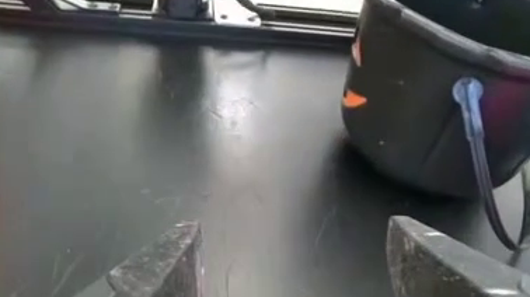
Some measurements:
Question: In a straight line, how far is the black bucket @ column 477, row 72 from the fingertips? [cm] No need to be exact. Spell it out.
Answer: twenty centimetres

